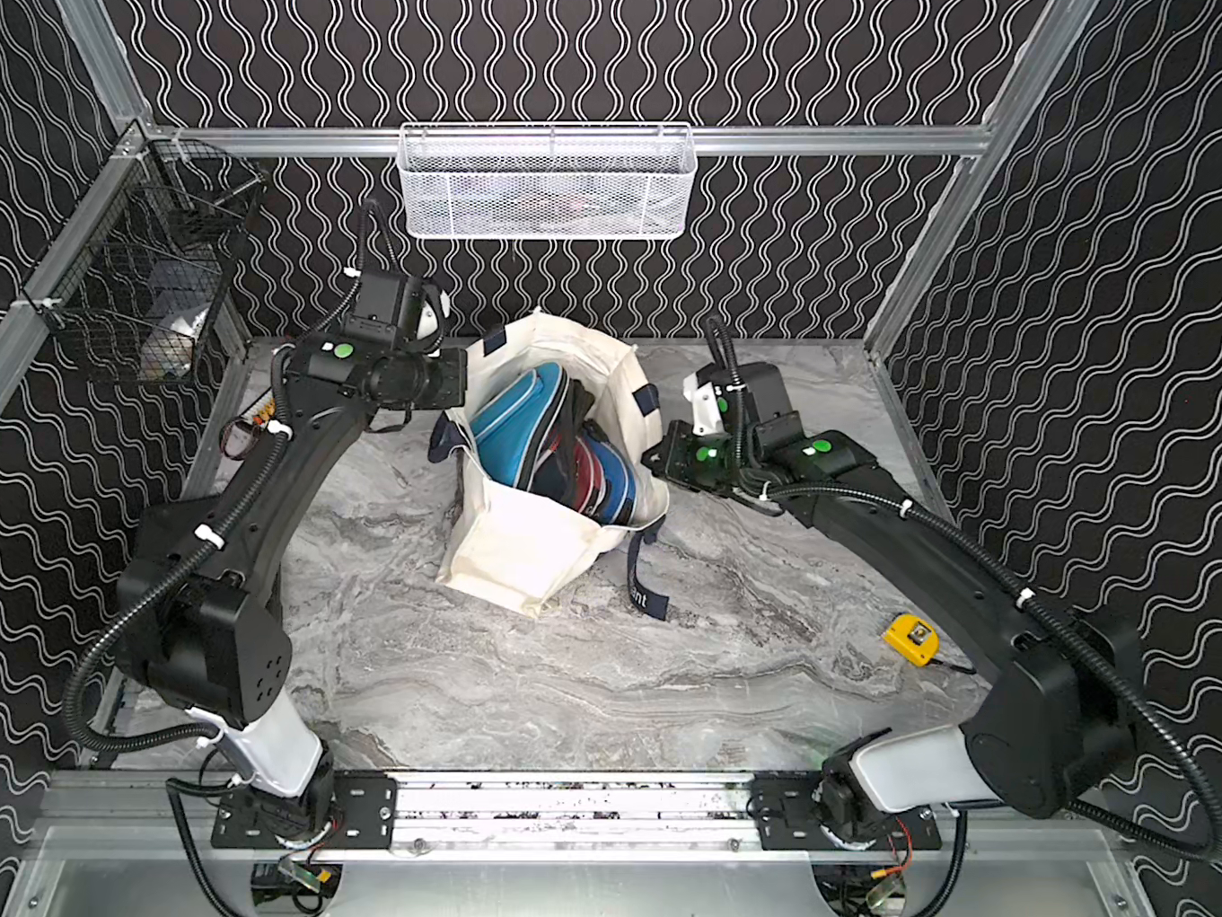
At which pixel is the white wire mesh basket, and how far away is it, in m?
(548, 179), 1.296 m
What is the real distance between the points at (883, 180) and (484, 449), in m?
0.73
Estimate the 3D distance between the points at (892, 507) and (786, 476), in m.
0.09
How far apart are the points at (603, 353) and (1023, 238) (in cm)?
59.0
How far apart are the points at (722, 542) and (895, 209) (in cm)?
59.5
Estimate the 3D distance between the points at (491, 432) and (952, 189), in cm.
79.1
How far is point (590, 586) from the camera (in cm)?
93.9
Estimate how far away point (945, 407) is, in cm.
107.5
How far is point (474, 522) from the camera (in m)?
0.77
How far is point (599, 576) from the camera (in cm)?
94.4
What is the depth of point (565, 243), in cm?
112.0
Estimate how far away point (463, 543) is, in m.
0.81
